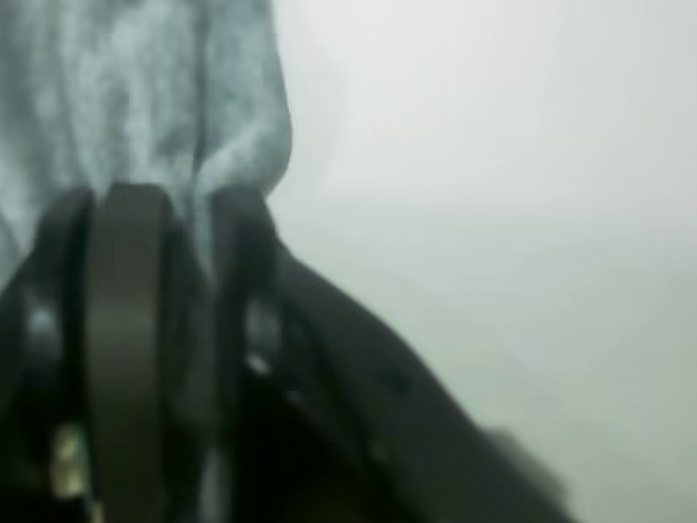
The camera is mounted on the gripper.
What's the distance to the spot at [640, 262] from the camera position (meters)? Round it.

0.13 m

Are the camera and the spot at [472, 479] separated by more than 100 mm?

no

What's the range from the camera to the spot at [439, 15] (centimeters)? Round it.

13 cm

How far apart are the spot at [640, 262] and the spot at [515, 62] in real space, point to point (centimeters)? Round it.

3 cm

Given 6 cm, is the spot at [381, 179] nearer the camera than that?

no

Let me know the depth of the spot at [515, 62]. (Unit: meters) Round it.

0.13 m

